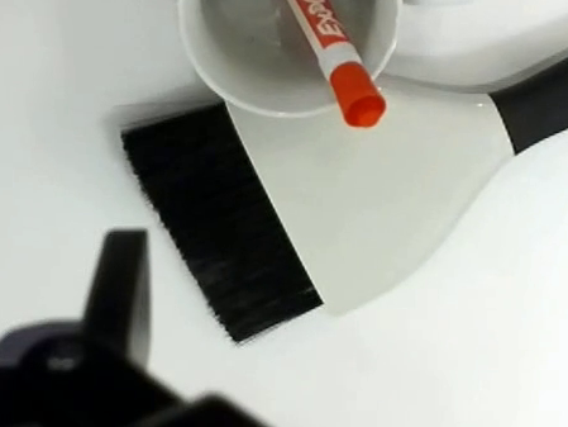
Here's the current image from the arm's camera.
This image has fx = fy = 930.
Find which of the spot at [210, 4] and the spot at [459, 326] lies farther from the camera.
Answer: spot at [459, 326]
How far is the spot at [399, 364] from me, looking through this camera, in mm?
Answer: 584
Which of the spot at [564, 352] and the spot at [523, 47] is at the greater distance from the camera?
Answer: spot at [564, 352]
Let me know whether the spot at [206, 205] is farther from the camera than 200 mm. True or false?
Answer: True
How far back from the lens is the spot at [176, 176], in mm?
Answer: 491
